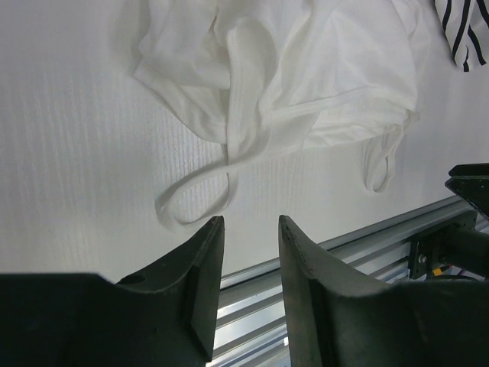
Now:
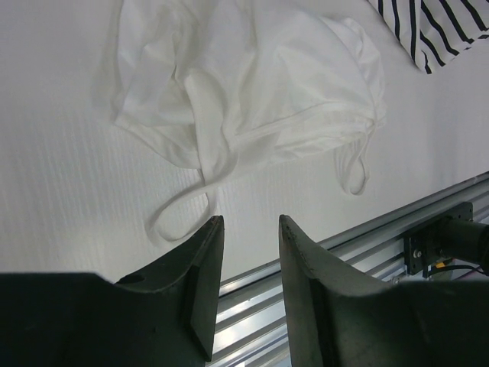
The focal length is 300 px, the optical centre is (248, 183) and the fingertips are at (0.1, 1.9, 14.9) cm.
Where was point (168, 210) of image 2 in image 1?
[183, 188]
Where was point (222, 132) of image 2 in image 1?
[257, 104]
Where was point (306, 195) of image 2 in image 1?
[328, 187]
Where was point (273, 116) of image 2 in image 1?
[315, 94]
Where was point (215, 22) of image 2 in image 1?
out of view
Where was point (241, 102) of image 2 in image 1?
[284, 71]
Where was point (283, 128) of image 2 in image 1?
[322, 109]
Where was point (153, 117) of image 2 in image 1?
[185, 73]
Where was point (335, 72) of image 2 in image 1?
[387, 52]
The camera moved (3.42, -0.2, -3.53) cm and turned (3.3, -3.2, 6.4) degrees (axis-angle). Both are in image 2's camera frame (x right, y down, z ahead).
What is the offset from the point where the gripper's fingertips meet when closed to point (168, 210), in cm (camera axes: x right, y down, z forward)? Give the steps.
Match in image 1: (183, 188)
Lens distortion: small
Corrected for the turn = (183, 188) rotated by (-3.3, 3.2, -6.4) degrees = (202, 211)
Disparity in x = 202 - 168 = 34 px
Pixels from centre = 202 - 248 = -46 px
Depth = (focal length * move right - pixels from centre * move ahead) / disparity = (300 * 3.42 - (-46) * (-3.53)) / 34 = (1026 - 162.38) / 34 = 863.62 / 34 = 25.4 cm
Right of the camera = (x - centre x) * depth / focal length = (168 - 248) * 25.4 / 300 = -6.8 cm
Down from the camera = (y - centre y) * depth / focal length = (210 - 183) * 25.4 / 300 = 2.3 cm
Offset = (right, down, depth) - fingertips = (-6.8, 2.3, 25.4) - (0.1, 1.9, 14.9) = (-6.9, 0.4, 10.5) cm
Between the fingers? no
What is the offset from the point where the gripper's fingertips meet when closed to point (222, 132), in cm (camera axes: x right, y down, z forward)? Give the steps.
Match in image 1: (257, 104)
Lens distortion: small
Corrected for the turn = (257, 104) rotated by (-3.3, 3.2, -6.4) degrees = (266, 121)
Disparity in x = 266 - 222 = 44 px
Pixels from centre = 266 - 248 = 18 px
Depth = (focal length * move right - pixels from centre * move ahead) / disparity = (300 * 3.42 - 18 * (-3.53)) / 44 = (1026 - (-63.54)) / 44 = 1089.54 / 44 = 24.8 cm
Right of the camera = (x - centre x) * depth / focal length = (222 - 248) * 24.8 / 300 = -2.1 cm
Down from the camera = (y - centre y) * depth / focal length = (132 - 183) * 24.8 / 300 = -4.2 cm
Offset = (right, down, depth) - fingertips = (-2.1, -4.2, 24.8) - (0.1, 1.9, 14.9) = (-2.2, -6.1, 9.9) cm
Between the fingers? no
